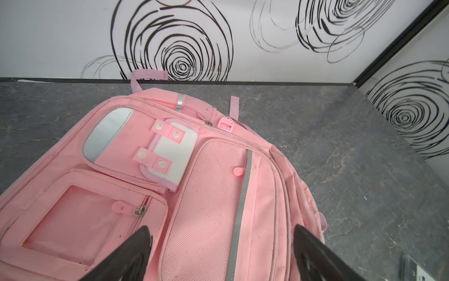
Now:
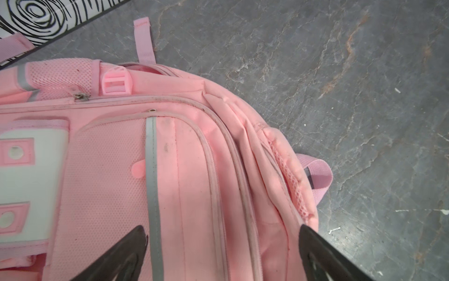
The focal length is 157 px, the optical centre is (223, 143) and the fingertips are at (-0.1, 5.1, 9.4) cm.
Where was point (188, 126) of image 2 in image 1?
[267, 162]
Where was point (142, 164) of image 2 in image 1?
[241, 169]
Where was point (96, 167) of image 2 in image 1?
[215, 160]
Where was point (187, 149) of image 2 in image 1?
[265, 172]
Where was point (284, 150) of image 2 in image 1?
[310, 195]
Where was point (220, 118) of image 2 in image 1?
[278, 166]
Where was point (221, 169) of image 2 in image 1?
[278, 189]
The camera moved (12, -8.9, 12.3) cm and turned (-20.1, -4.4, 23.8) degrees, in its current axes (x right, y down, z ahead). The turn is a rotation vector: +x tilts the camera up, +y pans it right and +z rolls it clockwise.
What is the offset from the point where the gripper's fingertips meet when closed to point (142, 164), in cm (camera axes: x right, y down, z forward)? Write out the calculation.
Match in image 1: (241, 169)
Lens distortion: small
Without the rotation = (241, 169) rotated by (20.1, 4.4, -23.8) degrees = (251, 103)
Parallax in x = 251 - 142 = 109 px
Pixels from centre = 251 - 223 = 28 px
Depth = (focal length · move right - pixels from centre · move ahead) / parallax = (157 · 12 - 28 · 12.3) / 109 = (1884 - 344.4) / 109 = 1539.6 / 109 = 14.1 cm
Right of the camera = (x - centre x) · depth / focal length = (142 - 223) · 14.1 / 157 = -7.3 cm
Down from the camera = (y - centre y) · depth / focal length = (164 - 143) · 14.1 / 157 = 1.9 cm
From the fingertips = (right, down, depth) - fingertips = (-7.3, 1.9, 14.1) - (-0.1, 5.1, 9.4) = (-7.2, -3.2, 4.7) cm
Between the fingers? no
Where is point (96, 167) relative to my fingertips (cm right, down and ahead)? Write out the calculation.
Match in image 1: (215, 160)
Lens distortion: small
Without the rotation = (215, 160) rotated by (20.1, 4.4, -23.8) degrees = (223, 105)
Parallax in x = 223 - 96 = 127 px
Pixels from centre = 223 - 223 = 0 px
Depth = (focal length · move right - pixels from centre · move ahead) / parallax = (157 · 12 - 0 · 12.3) / 127 = (1884 - 0) / 127 = 1884 / 127 = 14.8 cm
Right of the camera ≈ -12.0 cm
Down from the camera ≈ 2.1 cm
From the fingertips = (right, down, depth) - fingertips = (-12.0, 2.1, 14.8) - (-0.1, 5.1, 9.4) = (-11.9, -3.0, 5.4) cm
Between the fingers? no
